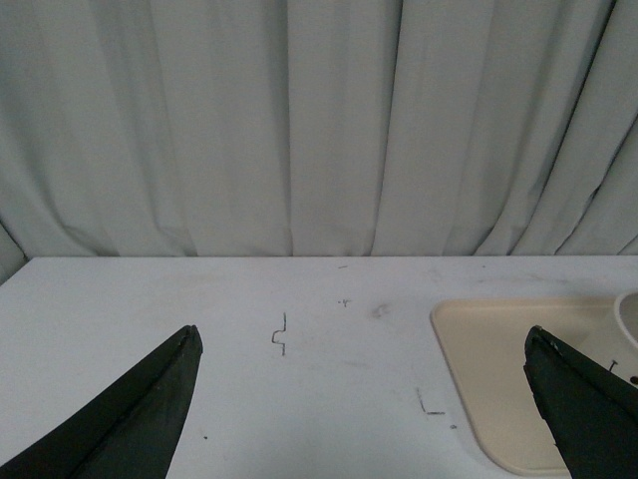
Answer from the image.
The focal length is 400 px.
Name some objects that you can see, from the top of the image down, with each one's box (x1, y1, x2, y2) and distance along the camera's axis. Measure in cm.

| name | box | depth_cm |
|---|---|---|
| gray curtain | [0, 0, 638, 257] | 48.0 |
| white cup | [577, 291, 638, 386] | 33.5 |

